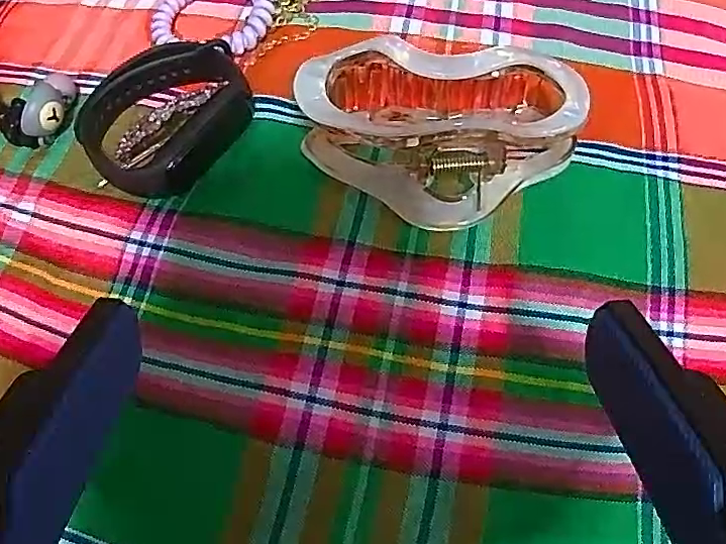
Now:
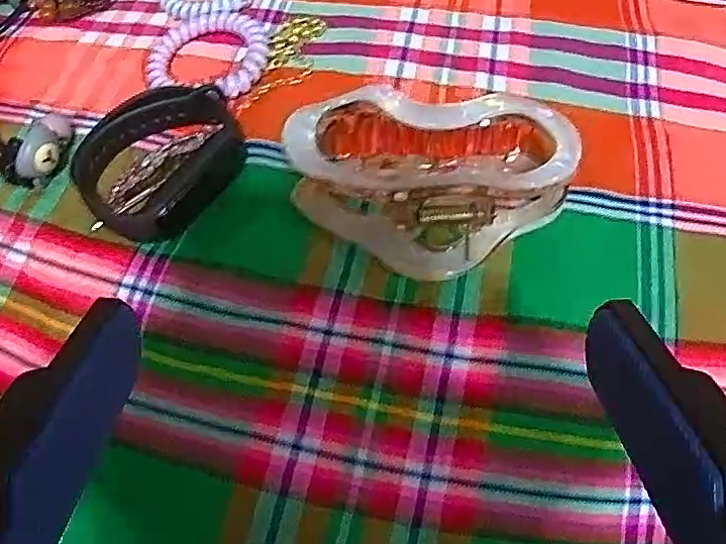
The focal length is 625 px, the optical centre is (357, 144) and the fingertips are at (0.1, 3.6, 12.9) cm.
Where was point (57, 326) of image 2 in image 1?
[62, 285]
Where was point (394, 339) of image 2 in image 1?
[407, 289]
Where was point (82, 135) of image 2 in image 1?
[86, 94]
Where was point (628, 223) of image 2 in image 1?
[636, 176]
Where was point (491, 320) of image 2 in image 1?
[503, 269]
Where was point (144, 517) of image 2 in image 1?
[158, 475]
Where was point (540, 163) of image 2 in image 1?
[549, 114]
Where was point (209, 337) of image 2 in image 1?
[220, 291]
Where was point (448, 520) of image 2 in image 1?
[466, 470]
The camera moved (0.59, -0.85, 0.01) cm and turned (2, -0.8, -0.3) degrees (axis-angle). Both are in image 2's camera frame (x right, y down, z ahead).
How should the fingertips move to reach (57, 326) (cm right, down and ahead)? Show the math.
In image 1: (62, 285)
Lens distortion: too large to triangulate
Depth ≈ 18.1 cm
Right of the camera ≈ -9.8 cm
Down from the camera ≈ 6.0 cm
Offset = (right, down, depth) − fingertips = (-9.8, 6.0, 18.1) − (0.1, 3.6, 12.9) = (-9.9, 2.4, 5.2) cm
Between the fingers? no
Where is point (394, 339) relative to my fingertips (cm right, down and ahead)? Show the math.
In image 1: (407, 289)
Lens distortion: too large to triangulate
Depth ≈ 17.5 cm
Right of the camera ≈ 1.1 cm
Down from the camera ≈ 5.7 cm
Offset = (right, down, depth) − fingertips = (1.1, 5.7, 17.5) − (0.1, 3.6, 12.9) = (1.0, 2.1, 4.6) cm
Between the fingers? no
